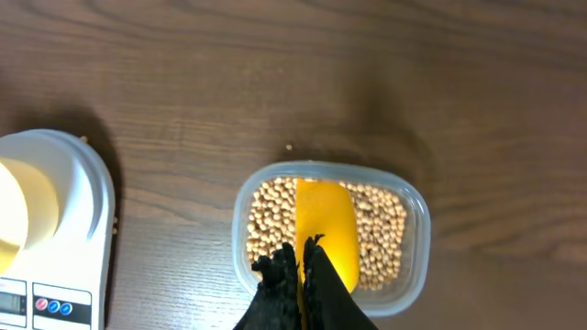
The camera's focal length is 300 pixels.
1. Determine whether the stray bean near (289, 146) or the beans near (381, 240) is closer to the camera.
The beans is in front.
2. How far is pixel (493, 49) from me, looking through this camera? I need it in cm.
I'd estimate 30.4 cm.
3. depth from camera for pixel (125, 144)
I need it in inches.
Pixel (125, 144) sits about 12.9 in away.
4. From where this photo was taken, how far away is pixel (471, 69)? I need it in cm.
I'd say 30.5 cm.
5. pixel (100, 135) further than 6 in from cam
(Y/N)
Y
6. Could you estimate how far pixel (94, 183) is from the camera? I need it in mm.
Roughly 297 mm.
